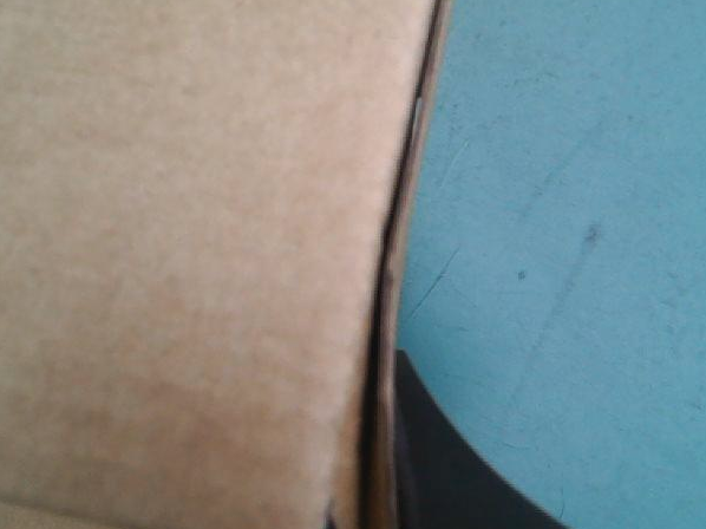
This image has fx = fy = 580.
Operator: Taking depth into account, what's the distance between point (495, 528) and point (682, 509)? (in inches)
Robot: 9.6 in
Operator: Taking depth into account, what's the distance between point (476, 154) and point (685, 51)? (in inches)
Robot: 4.3 in
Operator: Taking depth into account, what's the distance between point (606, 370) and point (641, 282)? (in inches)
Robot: 1.7 in
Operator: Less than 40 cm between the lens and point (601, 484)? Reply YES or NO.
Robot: YES
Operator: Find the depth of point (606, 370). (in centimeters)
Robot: 26.4 cm
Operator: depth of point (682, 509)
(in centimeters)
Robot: 25.8 cm
